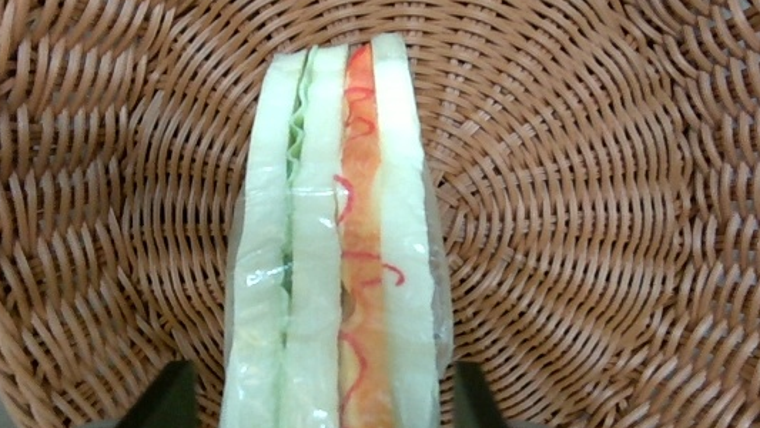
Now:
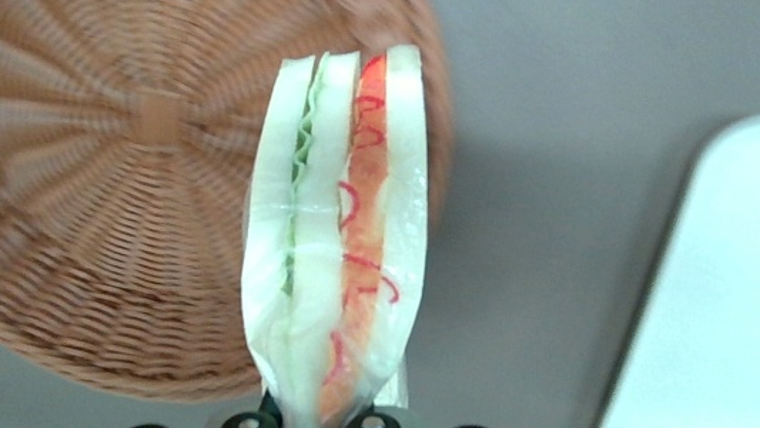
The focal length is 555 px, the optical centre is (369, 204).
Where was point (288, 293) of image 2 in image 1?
moved
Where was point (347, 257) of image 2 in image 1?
moved
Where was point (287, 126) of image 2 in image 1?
moved
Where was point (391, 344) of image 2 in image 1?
moved
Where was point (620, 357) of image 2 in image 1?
out of view
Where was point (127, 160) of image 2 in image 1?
hidden
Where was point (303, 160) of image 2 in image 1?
moved
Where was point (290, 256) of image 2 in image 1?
moved
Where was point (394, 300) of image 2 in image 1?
moved
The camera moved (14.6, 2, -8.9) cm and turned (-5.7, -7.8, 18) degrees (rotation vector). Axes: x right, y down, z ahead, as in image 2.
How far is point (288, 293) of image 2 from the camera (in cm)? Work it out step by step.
Match in image 1: it moved, so can't triangulate
Depth by eye ~ 13.4 cm
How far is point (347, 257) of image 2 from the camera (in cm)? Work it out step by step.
Match in image 1: it moved, so can't triangulate
Depth by eye ~ 13.6 cm
